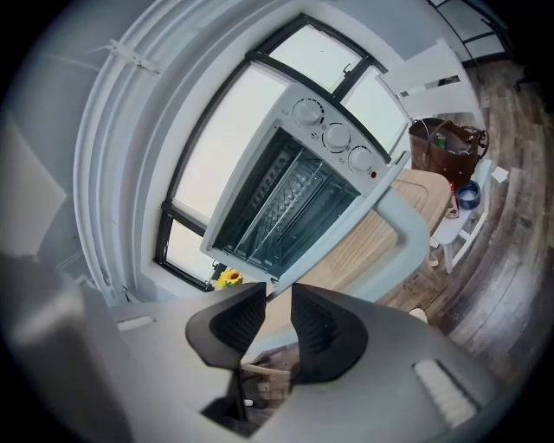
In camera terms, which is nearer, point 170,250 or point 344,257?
point 344,257

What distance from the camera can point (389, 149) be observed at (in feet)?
3.456

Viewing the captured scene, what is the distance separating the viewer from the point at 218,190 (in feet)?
3.899

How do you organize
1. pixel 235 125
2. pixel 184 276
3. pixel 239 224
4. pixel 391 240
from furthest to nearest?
1. pixel 184 276
2. pixel 235 125
3. pixel 239 224
4. pixel 391 240

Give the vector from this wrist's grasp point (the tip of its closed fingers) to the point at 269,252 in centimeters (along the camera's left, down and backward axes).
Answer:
(2.5, 5.8, -33.4)

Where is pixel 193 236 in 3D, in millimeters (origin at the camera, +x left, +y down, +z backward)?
(981, 191, -1335)

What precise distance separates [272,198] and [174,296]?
6.323 ft

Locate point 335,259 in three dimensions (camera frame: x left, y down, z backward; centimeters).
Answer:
(-12.5, 8.7, -26.9)

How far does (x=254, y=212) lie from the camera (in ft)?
0.956

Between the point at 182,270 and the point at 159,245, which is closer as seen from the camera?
the point at 159,245

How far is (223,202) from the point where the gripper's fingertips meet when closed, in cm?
19.8

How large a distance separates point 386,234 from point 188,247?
1795 mm

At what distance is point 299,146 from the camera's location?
0.229m

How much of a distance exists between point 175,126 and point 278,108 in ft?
3.526

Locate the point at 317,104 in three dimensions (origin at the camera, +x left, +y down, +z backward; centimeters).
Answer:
(-6.1, -18.6, -16.4)

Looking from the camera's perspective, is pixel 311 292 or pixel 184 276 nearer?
pixel 311 292

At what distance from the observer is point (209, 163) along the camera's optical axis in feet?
3.575

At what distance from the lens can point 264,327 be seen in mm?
337

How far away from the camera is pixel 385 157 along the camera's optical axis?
0.209 meters

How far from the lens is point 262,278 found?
0.355 metres

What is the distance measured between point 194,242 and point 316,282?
153.9cm

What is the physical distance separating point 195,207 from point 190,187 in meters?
0.214

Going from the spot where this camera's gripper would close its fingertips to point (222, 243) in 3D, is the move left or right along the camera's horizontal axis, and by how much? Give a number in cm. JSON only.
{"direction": "left", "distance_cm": 14.2}

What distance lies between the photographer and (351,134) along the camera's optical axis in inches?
7.37

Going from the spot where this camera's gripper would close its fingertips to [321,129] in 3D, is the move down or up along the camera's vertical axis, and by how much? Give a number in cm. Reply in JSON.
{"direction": "up", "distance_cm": 20.6}

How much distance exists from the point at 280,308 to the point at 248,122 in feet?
4.329

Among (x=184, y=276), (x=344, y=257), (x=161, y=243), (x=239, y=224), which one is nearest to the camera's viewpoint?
(x=344, y=257)
